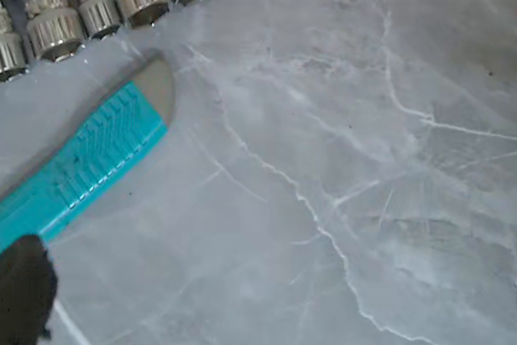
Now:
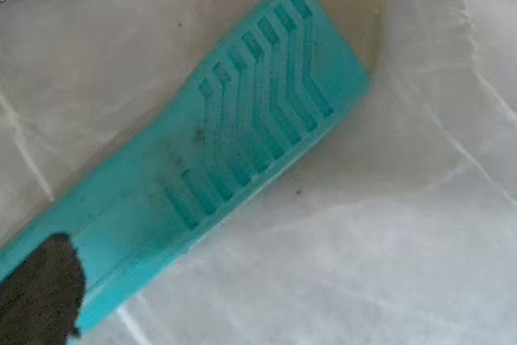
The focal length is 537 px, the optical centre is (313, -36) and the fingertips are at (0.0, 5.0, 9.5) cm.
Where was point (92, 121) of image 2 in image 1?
[13, 166]
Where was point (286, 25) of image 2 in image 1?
[123, 103]
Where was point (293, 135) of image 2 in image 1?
[125, 156]
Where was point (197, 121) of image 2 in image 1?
[75, 153]
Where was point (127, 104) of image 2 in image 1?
[34, 155]
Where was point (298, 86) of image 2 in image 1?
[129, 133]
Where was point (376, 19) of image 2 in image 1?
[171, 97]
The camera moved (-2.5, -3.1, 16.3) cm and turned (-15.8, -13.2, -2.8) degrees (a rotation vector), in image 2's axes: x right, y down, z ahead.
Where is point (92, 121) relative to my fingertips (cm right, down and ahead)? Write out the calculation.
In image 1: (13, 166)
Lens distortion: small, but non-square pixels can throw off triangulation
Estimated depth ≈ 14.2 cm
Right of the camera ≈ -5.8 cm
Down from the camera ≈ 3.9 cm
From the fingertips = (right, down, depth) − fingertips = (-5.8, 3.9, 14.2) − (0.0, 5.0, 9.5) = (-5.8, -1.1, 4.7) cm
If I closed now, would that point be between the fingertips? no
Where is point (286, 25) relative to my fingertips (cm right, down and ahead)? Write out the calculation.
In image 1: (123, 103)
Lens distortion: small, but non-square pixels can throw off triangulation
Estimated depth ≈ 13.3 cm
Right of the camera = (x − centre x) × depth / focal length = (286 − 313) × 13.3 / 537 = -0.7 cm
Down from the camera = (y − centre y) × depth / focal length = (25 − (-36)) × 13.3 / 537 = 1.5 cm
From the fingertips = (right, down, depth) − fingertips = (-0.7, 1.5, 13.3) − (0.0, 5.0, 9.5) = (-0.7, -3.5, 3.8) cm
If I closed now, would that point be between the fingertips? no
